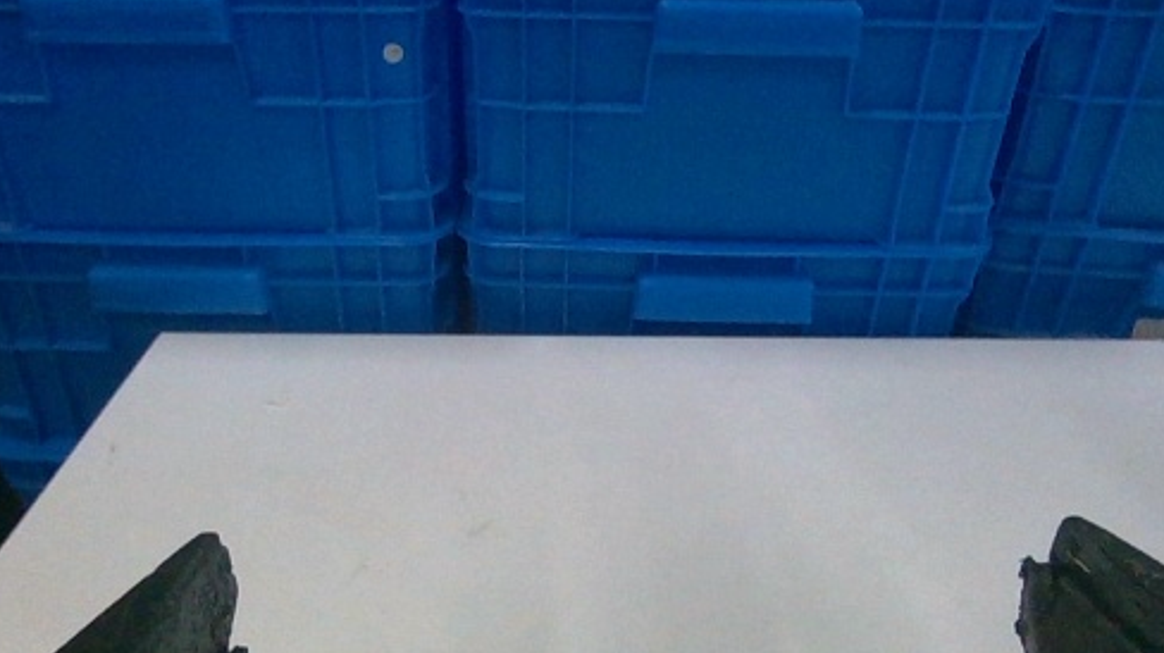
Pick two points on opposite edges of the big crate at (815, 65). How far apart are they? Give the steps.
True size ≈ 29.5 cm
Opposite edges: (467, 62), (1018, 67)
Size in the image = √((1018 − 467)² + (67 − 62)²) = 551 px
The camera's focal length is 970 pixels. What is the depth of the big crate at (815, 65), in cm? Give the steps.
Distance = focal length × true size / size in the image = 970 × 29.5 / 551 = 51.9 cm
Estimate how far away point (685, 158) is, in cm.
53.9
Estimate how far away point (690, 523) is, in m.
0.436
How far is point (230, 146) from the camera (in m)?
0.527
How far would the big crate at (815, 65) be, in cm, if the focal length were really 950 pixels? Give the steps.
Distance = focal length × true size / size in the image = 950 × 29.5 / 551 = 50.9 cm
